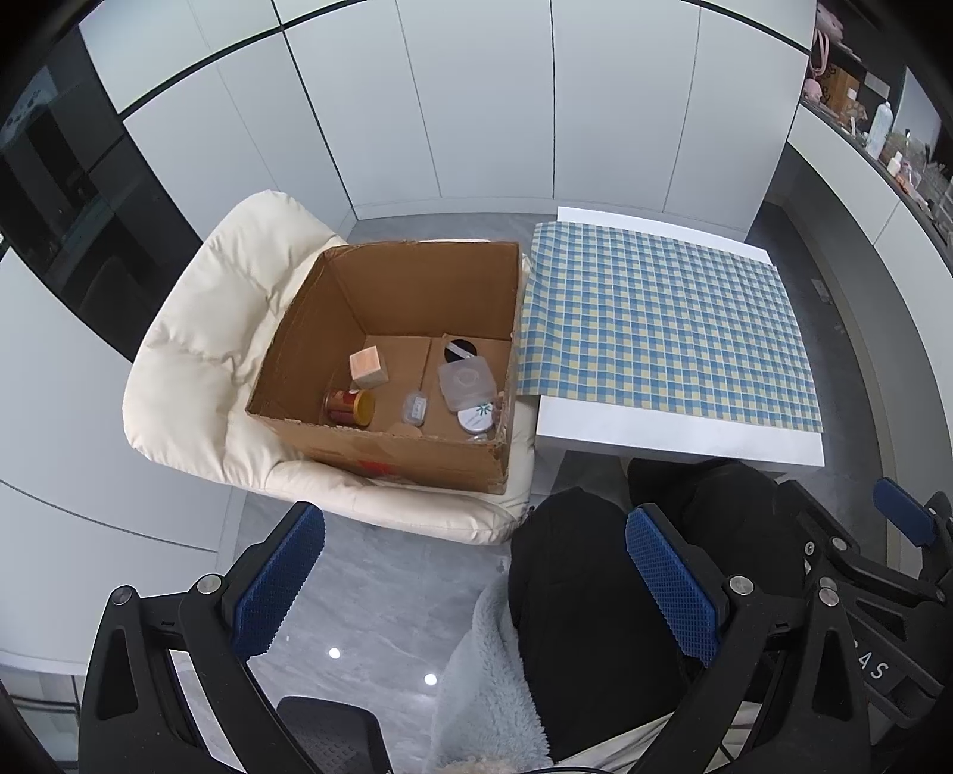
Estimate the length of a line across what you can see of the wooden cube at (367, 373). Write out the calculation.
True size ≈ 6.7 cm
Endpoints: (359, 351), (373, 388)
Size in the image = √((373 − 359)² + (388 − 351)²) = 40 px
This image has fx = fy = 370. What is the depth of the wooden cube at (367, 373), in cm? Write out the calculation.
Distance = focal length × true size ÷ size in the image = 370 × 6.7 ÷ 40 = 62.0 cm
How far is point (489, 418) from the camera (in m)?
0.544
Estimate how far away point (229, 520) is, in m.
0.907
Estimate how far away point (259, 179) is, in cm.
84.6
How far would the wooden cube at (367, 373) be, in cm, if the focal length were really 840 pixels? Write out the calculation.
Distance = focal length × true size ÷ size in the image = 840 × 6.7 ÷ 40 = 140.7 cm
